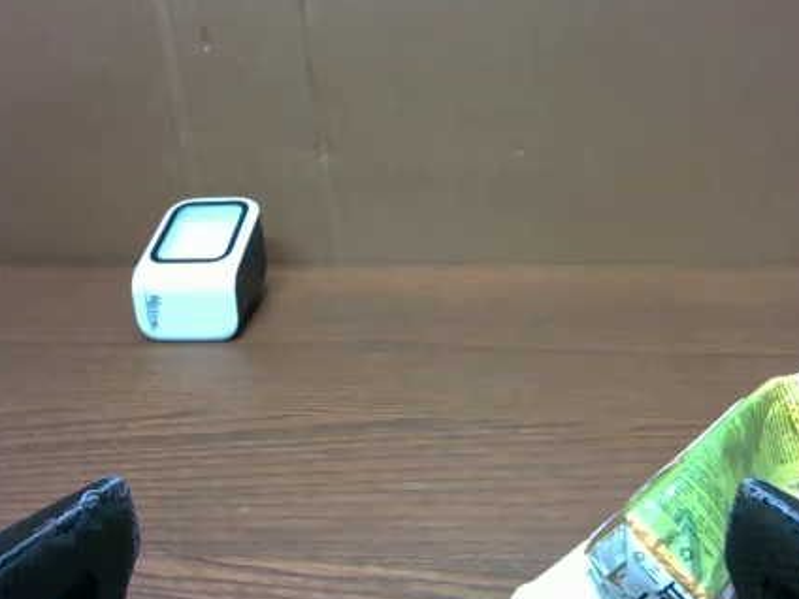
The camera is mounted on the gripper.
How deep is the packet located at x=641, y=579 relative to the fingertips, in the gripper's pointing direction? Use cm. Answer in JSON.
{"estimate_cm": 8.0}
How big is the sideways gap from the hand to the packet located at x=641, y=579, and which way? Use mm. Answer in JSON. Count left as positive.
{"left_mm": -74}
